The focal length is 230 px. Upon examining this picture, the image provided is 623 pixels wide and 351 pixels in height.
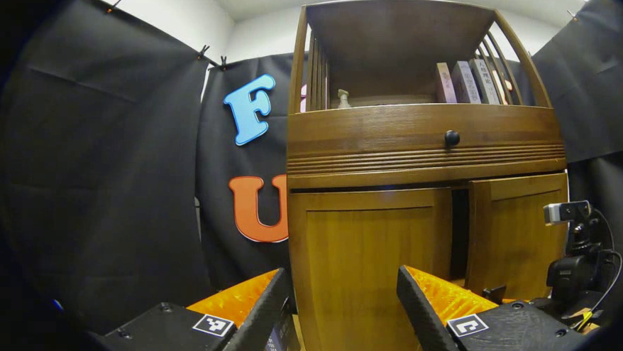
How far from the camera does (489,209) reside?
264mm

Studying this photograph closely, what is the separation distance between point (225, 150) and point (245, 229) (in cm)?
38.1

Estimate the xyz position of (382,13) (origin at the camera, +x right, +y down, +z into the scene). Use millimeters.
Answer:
(183, -548, 488)

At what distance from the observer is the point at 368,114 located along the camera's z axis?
35.9 cm

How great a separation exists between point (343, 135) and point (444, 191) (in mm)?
194

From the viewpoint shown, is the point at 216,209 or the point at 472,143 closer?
the point at 472,143

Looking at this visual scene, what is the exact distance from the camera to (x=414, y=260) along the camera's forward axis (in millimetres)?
314

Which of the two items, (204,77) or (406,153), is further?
(204,77)

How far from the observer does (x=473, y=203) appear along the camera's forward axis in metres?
0.274

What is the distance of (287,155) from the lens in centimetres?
37.9

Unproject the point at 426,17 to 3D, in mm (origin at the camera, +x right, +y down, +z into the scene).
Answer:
(320, -551, 462)

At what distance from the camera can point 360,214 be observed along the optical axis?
339 millimetres

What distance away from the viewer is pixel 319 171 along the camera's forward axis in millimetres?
362

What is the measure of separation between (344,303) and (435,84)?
2.593 feet

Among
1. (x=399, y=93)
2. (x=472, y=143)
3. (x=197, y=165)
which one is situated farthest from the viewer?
(x=197, y=165)

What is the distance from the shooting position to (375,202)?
13.11 inches

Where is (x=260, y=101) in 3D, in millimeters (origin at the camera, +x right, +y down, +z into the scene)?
(-244, -376, 966)

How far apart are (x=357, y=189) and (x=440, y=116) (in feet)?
0.652

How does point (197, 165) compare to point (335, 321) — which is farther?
point (197, 165)

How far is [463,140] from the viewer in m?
0.307

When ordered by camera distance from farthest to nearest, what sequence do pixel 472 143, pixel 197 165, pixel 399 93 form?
pixel 197 165 > pixel 399 93 > pixel 472 143

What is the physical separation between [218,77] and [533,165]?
1325mm

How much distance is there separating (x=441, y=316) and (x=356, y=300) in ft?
1.028
